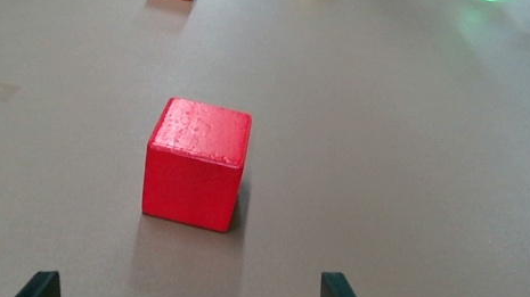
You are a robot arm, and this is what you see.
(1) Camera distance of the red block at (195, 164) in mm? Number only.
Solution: 222
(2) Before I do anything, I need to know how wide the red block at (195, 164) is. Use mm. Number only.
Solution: 49
